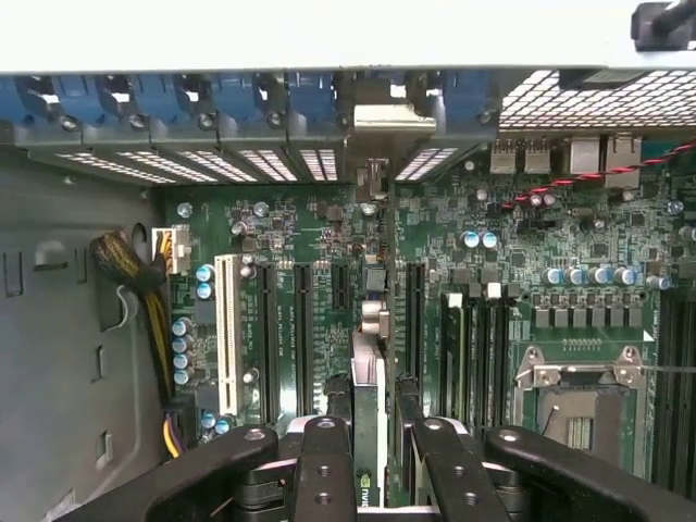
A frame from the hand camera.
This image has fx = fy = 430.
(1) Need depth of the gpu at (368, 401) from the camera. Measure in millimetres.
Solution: 134
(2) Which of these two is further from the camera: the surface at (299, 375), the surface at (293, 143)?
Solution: surface at (299, 375)
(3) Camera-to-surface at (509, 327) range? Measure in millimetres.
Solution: 240
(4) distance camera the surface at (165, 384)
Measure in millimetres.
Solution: 237
